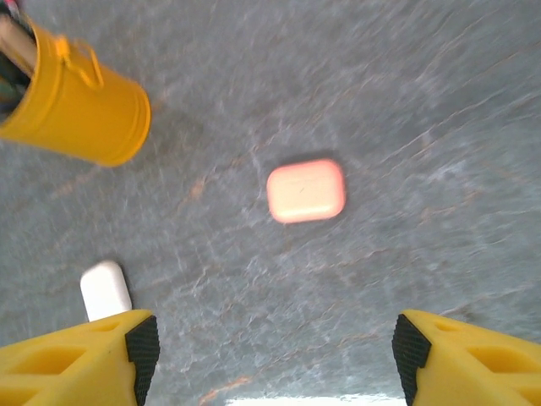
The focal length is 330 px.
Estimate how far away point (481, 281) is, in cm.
22.5
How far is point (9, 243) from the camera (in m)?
0.377
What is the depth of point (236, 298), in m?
0.281
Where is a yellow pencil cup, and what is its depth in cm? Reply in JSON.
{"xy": [79, 110], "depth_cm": 25.7}
